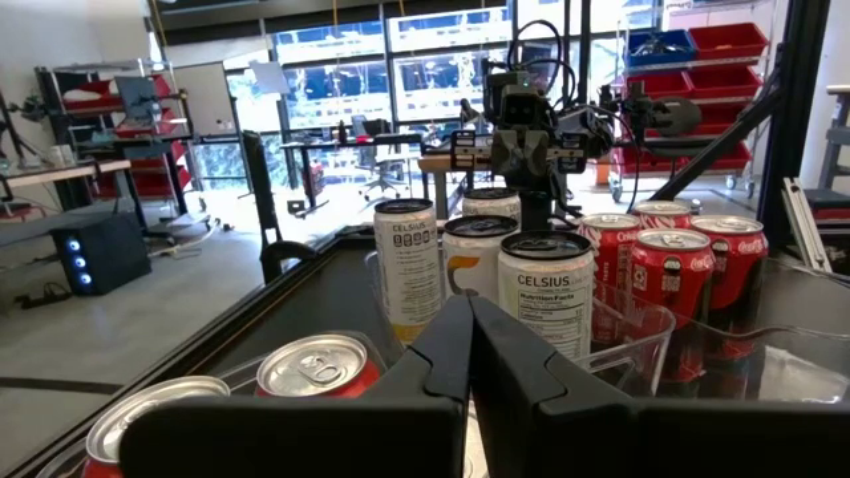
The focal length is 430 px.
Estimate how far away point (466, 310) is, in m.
0.09
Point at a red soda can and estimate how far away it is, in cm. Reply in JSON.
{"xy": [662, 214], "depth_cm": 43.0}
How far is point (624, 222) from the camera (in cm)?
41.5
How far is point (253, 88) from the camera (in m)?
4.13
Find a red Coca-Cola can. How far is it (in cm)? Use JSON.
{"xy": [320, 365], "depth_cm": 24.3}
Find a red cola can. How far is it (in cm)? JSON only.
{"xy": [612, 230], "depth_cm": 40.2}
